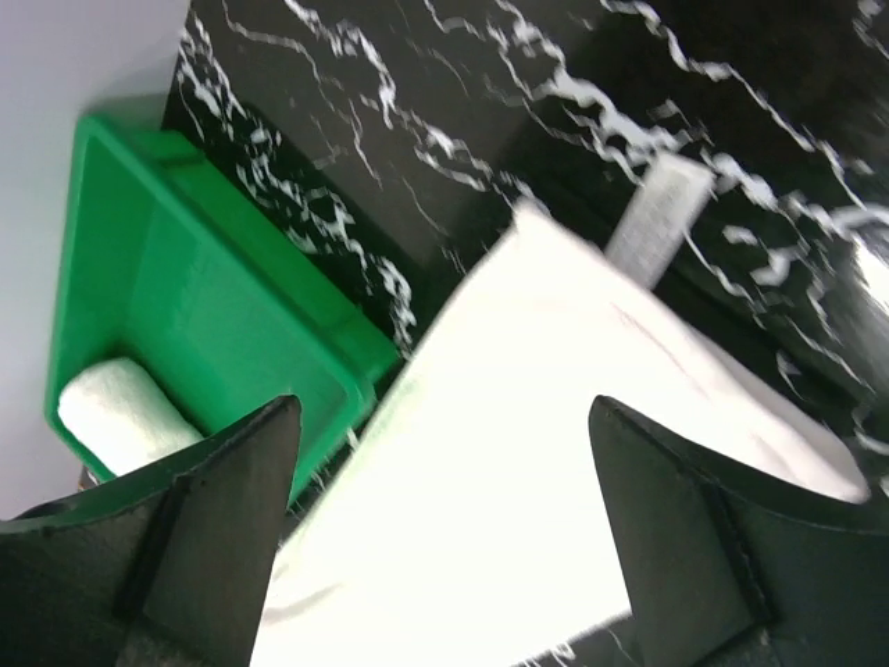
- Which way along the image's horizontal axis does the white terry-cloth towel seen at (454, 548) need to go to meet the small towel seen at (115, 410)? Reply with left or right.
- left
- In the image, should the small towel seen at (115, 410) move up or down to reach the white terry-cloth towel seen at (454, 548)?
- down
